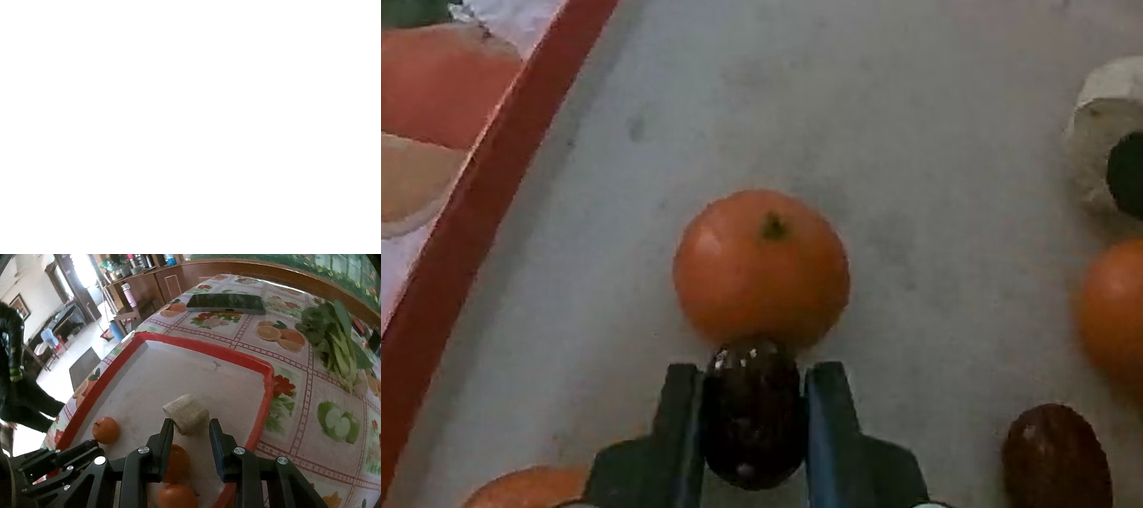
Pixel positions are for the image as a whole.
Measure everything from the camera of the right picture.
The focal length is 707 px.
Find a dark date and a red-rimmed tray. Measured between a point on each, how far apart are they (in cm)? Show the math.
Dark date: at (749, 414), depth ≈ 10.6 cm
Red-rimmed tray: at (578, 53), depth ≈ 15.7 cm
Gap across the image ≈ 7.8 cm
Depth gap = 15.7 - 10.6 = 5.1 cm
Straight-line distance = sqrt(gap across the image^2 + depth gap^2) = sqrt(7.8^2 + 5.1^2) = 9.3 cm
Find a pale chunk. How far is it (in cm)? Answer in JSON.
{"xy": [1119, 111], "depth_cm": 14.6}
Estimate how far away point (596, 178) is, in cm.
15.8
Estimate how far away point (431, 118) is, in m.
0.156
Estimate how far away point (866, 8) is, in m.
0.196
